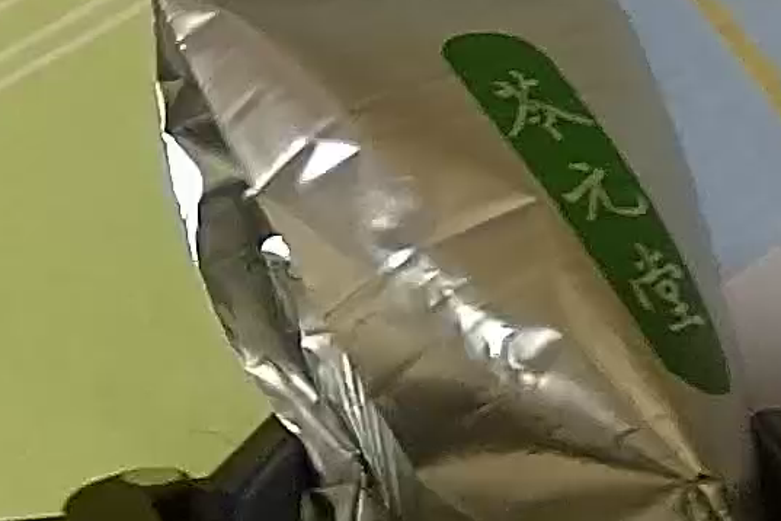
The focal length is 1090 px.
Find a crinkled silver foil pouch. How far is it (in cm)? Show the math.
Location: (458, 233)
Edge pixels: (242, 352), (706, 248)
Apparent span = √((706 - 242)² + (352 - 248)²) = 476 px
Actual span ≈ 6.1 cm
Distance = focal length · actual span / apparent span = 1090 · 6.1 / 476 = 14.0 cm
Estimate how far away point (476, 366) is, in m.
0.12
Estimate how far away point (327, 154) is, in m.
0.13
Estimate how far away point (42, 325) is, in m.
0.18
